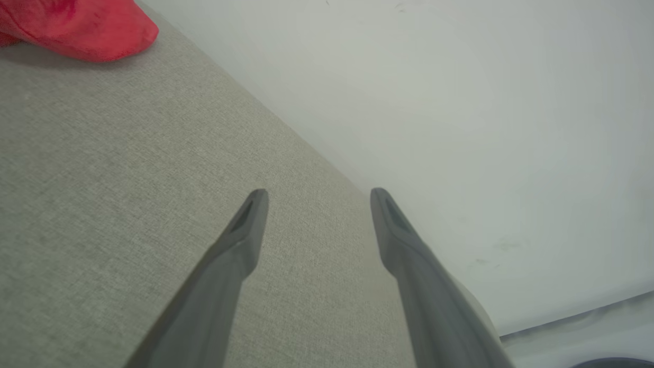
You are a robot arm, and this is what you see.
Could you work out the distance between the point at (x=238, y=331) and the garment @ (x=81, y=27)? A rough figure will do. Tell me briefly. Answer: Approximately 27 centimetres.
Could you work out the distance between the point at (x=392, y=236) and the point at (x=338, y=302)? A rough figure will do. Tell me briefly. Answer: Approximately 22 centimetres.
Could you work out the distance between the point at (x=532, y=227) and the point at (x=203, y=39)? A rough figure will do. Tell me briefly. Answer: Approximately 102 centimetres.
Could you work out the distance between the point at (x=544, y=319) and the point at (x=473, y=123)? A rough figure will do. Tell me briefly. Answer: Approximately 97 centimetres.
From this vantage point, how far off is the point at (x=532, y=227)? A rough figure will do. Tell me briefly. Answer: 76 centimetres from the camera.
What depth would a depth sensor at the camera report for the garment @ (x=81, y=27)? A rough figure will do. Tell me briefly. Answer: About 20 centimetres from the camera.
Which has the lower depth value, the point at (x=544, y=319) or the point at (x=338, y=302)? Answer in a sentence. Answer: The point at (x=338, y=302) is closer to the camera.
